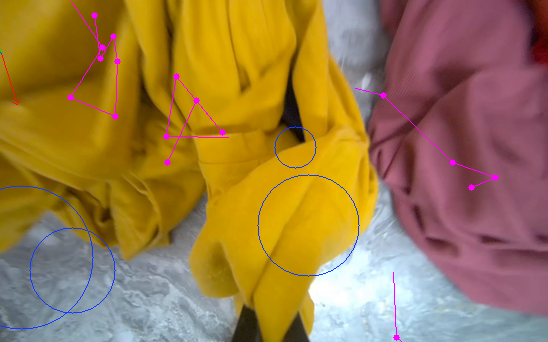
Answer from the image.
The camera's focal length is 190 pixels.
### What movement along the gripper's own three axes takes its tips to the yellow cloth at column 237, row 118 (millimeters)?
To get to the yellow cloth at column 237, row 118: 17 mm to the left, 66 mm up and 50 mm forward.

